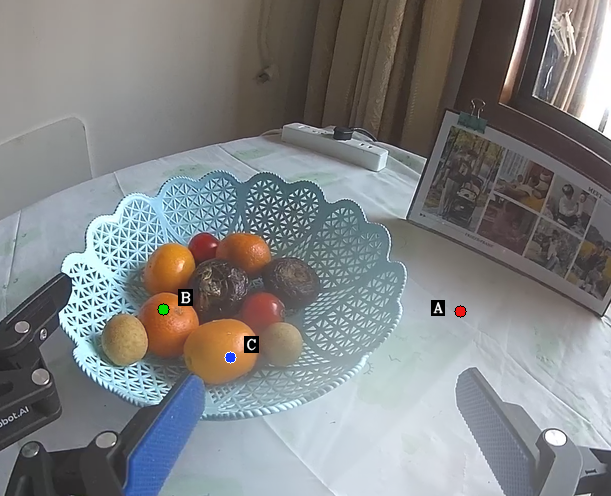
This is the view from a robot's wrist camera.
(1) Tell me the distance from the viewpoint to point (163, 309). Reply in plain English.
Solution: The z-distance from the camera to point (163, 309) is 16.2 centimetres.
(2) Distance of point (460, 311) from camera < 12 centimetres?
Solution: No.
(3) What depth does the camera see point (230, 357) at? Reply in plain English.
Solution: The camera is separated from point (230, 357) by 14.9 centimetres.
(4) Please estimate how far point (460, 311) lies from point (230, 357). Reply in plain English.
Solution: The actual distance between point (460, 311) and point (230, 357) is close to 19.2 centimetres.
